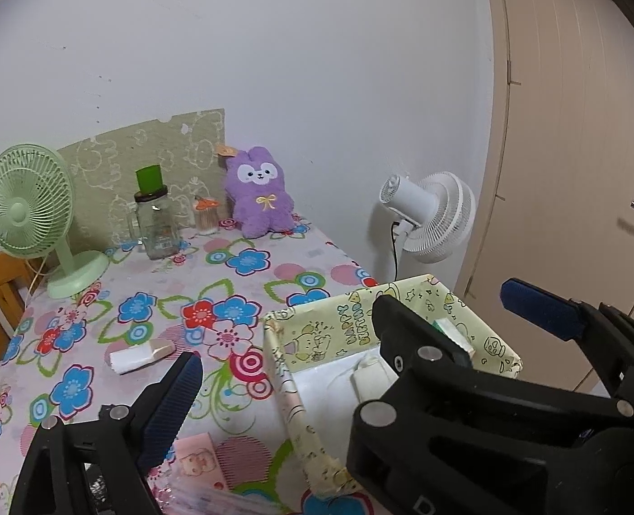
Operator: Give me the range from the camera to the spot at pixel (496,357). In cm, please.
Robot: Roughly 21.1 centimetres.
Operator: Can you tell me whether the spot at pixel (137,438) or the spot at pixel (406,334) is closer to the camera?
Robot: The spot at pixel (137,438) is in front.
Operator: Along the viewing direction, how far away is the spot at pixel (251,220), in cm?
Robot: 57.7 centimetres from the camera.
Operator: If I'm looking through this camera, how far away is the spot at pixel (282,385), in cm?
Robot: That's 18.0 centimetres.
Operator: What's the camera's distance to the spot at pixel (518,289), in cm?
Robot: It's 12.7 centimetres away.
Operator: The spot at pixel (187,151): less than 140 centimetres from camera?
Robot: yes
